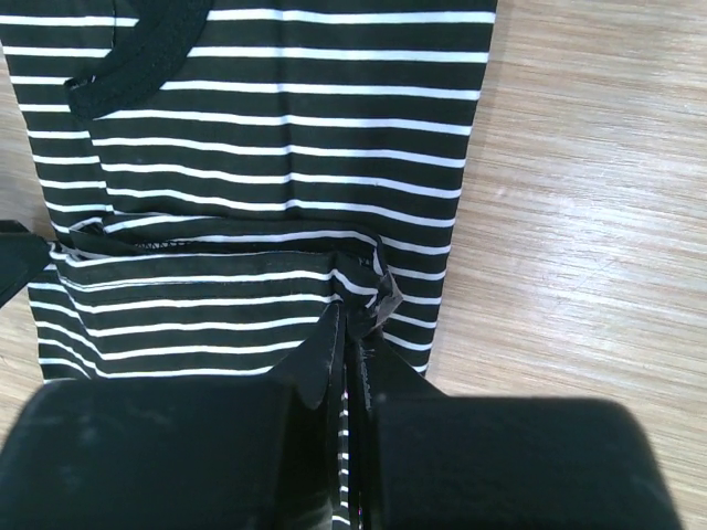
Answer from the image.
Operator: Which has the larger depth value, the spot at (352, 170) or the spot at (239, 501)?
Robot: the spot at (352, 170)
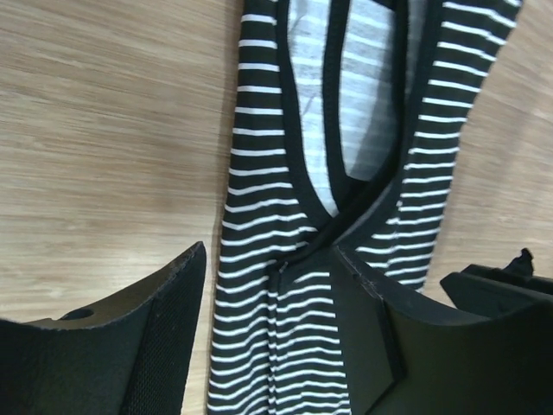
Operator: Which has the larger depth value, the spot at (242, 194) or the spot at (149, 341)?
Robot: the spot at (242, 194)
